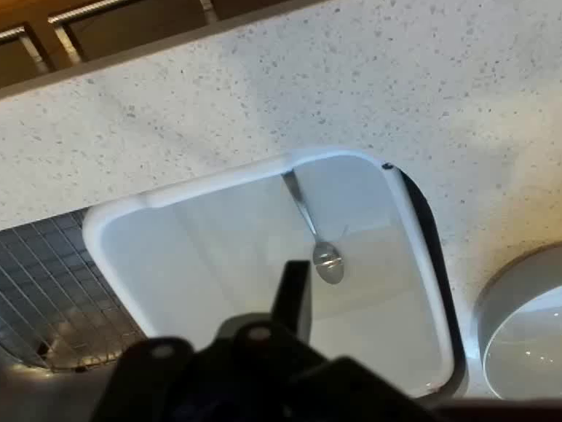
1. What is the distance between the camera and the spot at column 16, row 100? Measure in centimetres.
approximately 41.2 centimetres
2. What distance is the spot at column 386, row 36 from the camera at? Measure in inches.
approximately 14.4 inches
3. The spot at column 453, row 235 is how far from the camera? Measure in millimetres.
approximately 454 millimetres
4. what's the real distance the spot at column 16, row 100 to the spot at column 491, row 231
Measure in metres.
approximately 0.384 metres
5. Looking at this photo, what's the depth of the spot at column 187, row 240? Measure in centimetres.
approximately 69.5 centimetres
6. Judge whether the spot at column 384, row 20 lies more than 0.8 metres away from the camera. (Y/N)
N
